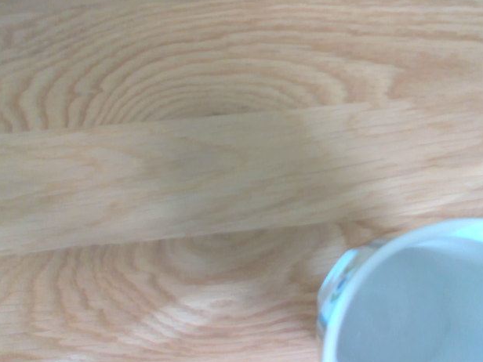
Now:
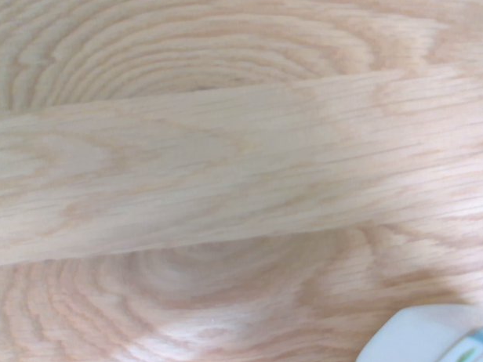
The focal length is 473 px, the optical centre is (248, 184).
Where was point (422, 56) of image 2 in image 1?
[384, 93]
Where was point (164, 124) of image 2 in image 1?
[186, 141]
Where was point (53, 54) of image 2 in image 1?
[101, 85]
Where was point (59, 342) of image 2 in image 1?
[101, 310]
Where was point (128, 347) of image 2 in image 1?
[155, 314]
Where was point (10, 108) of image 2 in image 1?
[66, 126]
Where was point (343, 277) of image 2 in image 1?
[324, 261]
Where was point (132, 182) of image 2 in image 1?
[160, 185]
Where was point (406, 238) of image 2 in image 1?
[372, 231]
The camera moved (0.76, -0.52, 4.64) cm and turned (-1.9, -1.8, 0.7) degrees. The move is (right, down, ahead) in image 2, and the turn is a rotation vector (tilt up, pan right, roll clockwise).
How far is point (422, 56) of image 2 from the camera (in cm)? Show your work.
Match in image 1: (384, 93)
Lens distortion: small
Without the rotation = (384, 93) rotated by (1.9, 1.8, -0.7) degrees = (400, 74)
Disparity in x = 400 − 422 = -22 px
Pixels from centre = 400 − 248 = 152 px
Depth = (focal length × move right − pixels from centre × move ahead) / disparity = (473 × 0.76 − 152 × 4.64) / (-22) = (359.48 − 705.28) / (-22) = -345.8 / (-22) = 15.7 cm
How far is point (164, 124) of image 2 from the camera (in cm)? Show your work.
Match in image 1: (186, 141)
Lens distortion: small
Without the rotation = (186, 141) rotated by (1.9, 1.8, -0.7) degrees = (200, 126)
Disparity in x = 200 − 164 = 36 px
Pixels from centre = 200 − 248 = -48 px
Depth = (focal length × move right − pixels from centre × move ahead) / disparity = (473 × 0.76 − (-48) × 4.64) / 36 = (359.48 − (-222.72)) / 36 = 582.2 / 36 = 16.2 cm
